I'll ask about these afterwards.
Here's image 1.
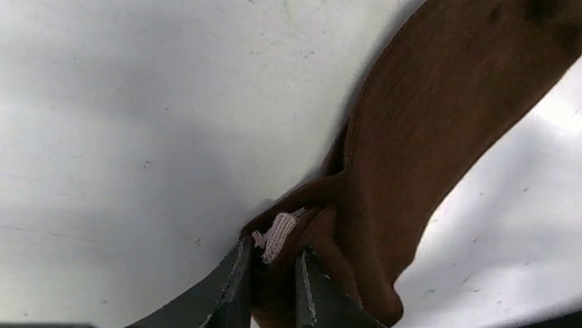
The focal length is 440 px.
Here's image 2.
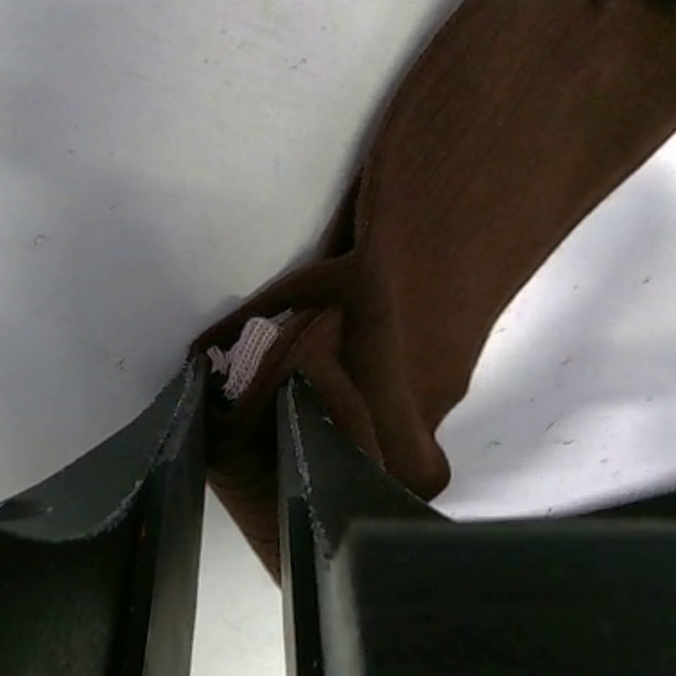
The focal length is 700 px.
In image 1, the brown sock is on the right.
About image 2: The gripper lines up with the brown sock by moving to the right.
